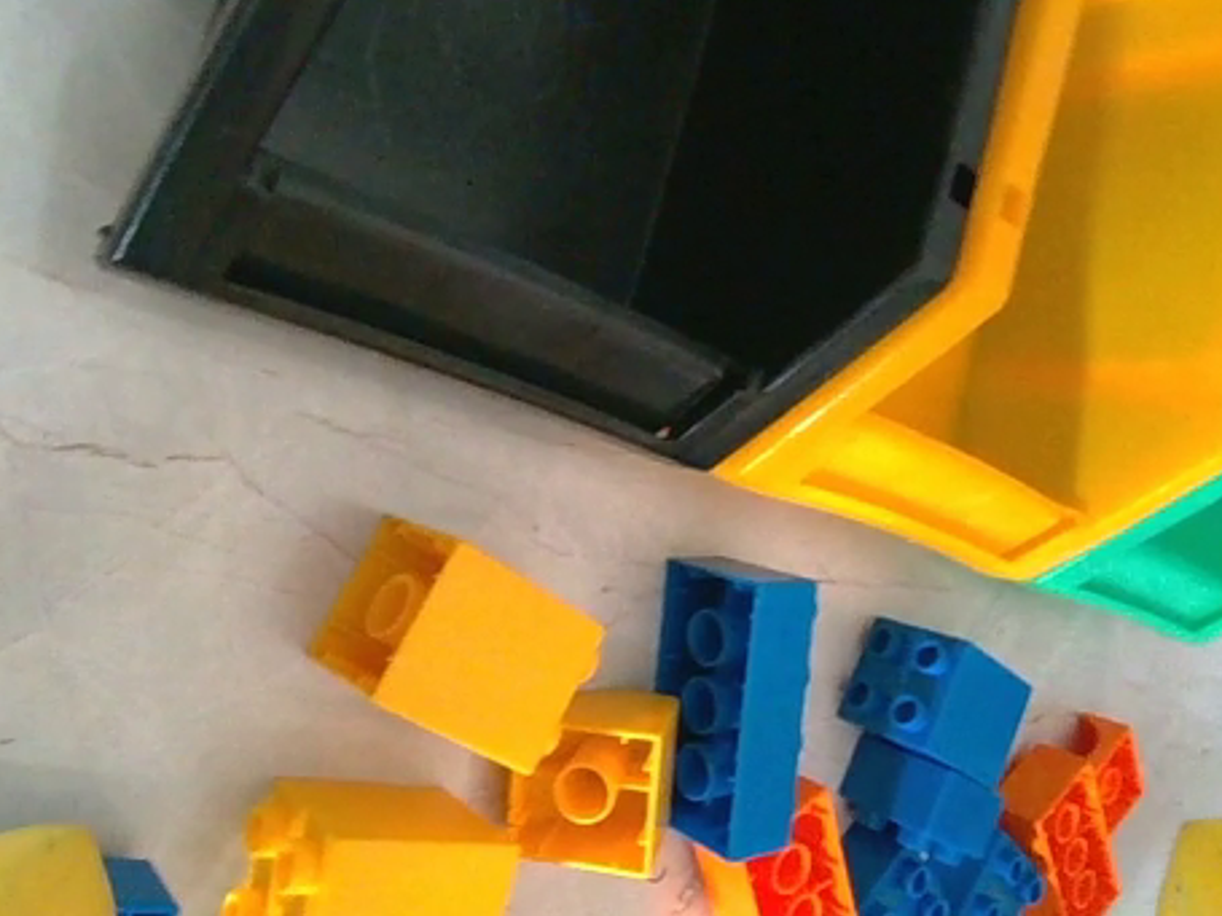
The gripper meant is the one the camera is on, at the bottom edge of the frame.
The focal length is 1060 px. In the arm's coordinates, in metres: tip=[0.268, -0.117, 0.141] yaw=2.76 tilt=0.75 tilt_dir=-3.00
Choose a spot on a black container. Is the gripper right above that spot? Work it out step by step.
Black container: at (600, 124)
Where the gripper would land: (193, 618)
Gap right in the image ≈ 0.086 m
Gap up in the image ≈ 0.096 m
Image right, in the arm's axes = (cos(yaw), sin(yaw)) = (cos(2.76), sin(2.76)) = (-0.928, 0.372)
Image up, in the arm's axes = (-sin(yaw), cos(yaw)) = (-0.372, -0.928)
Move = gap right · image right + gap up · image up = 0.086 · (-0.928, 0.372) + 0.096 · (-0.372, -0.928) = (-0.116, -0.057) m
New position = tip + move = (0.268, -0.117) + (-0.116, -0.057) = (0.152, -0.174) m
Length of the move = √((-0.116)² + (-0.057)²) = 0.129 m
Lined up (within 0.02 m)? 0.129 ≥ 0.02, so no
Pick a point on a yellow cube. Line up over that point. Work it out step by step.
Yellow cube: at (366, 906)
Where the gripper would land: (193, 618)
Gap right in the image ≈ 0.017 m
Gap up in the image ≈ -0.048 m
Image right, in the arm's axes = (cos(yaw), sin(yaw)) = (cos(2.76), sin(2.76)) = (-0.928, 0.372)
Image up, in the arm's axes = (-sin(yaw), cos(yaw)) = (-0.372, -0.928)
Move = gap right · image right + gap up · image up = 0.017 · (-0.928, 0.372) + (-0.048) · (-0.372, -0.928) = (0.002, 0.051) m
New position = tip + move = (0.268, -0.117) + (0.002, 0.051) = (0.270, -0.066) m
Length of the move = √(0.002² + 0.051²) = 0.051 m
Lined up before the move (within 0.02 m)? 0.051 ≥ 0.02, so no
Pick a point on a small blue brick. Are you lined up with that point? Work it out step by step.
Small blue brick: at (946, 812)
Where the gripper would land: (193, 618)
Gap right in the image ≈ 0.182 m
Gap up in the image ≈ -0.076 m
Image right, in the arm's axes = (cos(yaw), sin(yaw)) = (cos(2.76), sin(2.76)) = (-0.928, 0.372)
Image up, in the arm's axes = (-sin(yaw), cos(yaw)) = (-0.372, -0.928)
Move = gap right · image right + gap up · image up = 0.182 · (-0.928, 0.372) + (-0.076) · (-0.372, -0.928) = (-0.141, 0.138) m
New position = tip + move = (0.268, -0.117) + (-0.141, 0.138) = (0.127, 0.021) m
Length of the move = √((-0.141)² + 0.138²) = 0.197 m
Lined up (within 0.02 m)? 0.197 ≥ 0.02, so no
